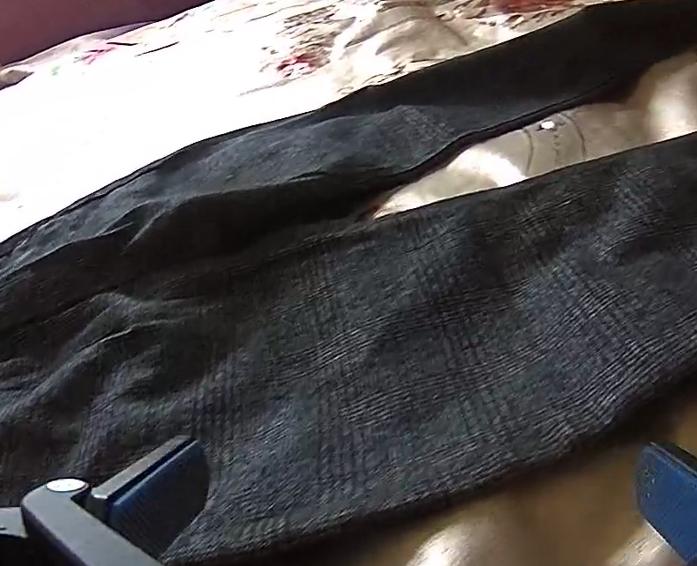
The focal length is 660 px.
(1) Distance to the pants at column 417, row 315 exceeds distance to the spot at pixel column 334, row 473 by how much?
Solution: 62mm
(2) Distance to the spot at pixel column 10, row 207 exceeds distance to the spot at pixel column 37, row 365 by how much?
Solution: 263mm
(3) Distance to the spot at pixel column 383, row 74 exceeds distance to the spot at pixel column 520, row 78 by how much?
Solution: 169mm
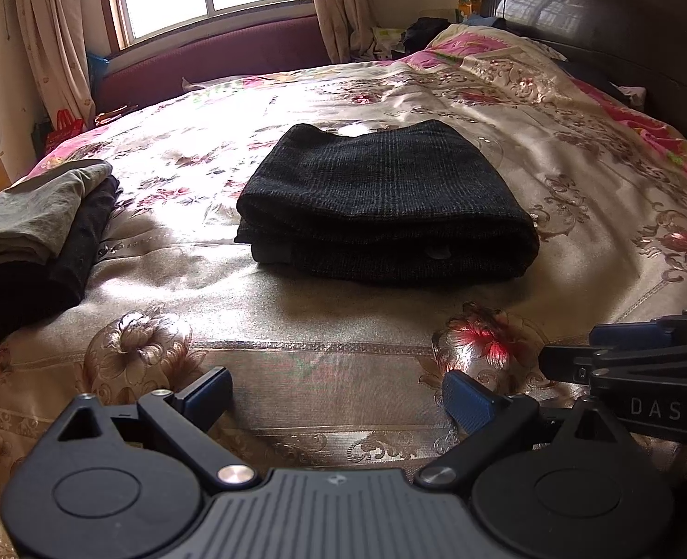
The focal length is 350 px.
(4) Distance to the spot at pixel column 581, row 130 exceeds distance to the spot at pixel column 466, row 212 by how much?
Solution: 267mm
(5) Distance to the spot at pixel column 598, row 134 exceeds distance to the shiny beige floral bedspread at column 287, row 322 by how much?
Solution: 263mm
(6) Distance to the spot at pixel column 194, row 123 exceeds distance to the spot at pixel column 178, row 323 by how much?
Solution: 502mm
